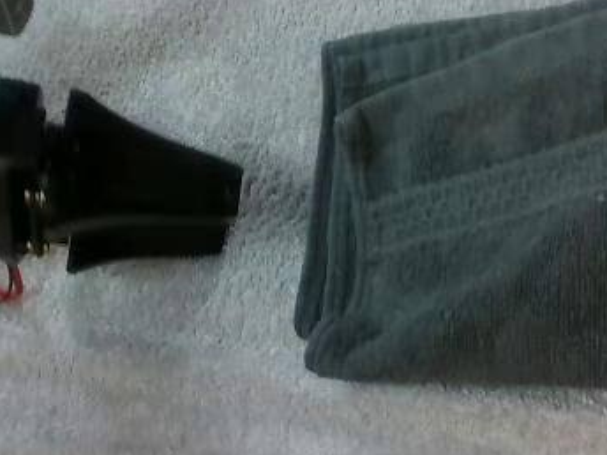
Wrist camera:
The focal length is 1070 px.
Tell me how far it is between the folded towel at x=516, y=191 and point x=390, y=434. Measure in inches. 4.1 in.
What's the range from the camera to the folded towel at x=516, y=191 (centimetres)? 40.6 cm.
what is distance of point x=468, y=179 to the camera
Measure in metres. 0.417 m.
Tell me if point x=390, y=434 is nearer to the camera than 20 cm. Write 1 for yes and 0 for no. 0
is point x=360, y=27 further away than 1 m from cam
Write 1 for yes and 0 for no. 0
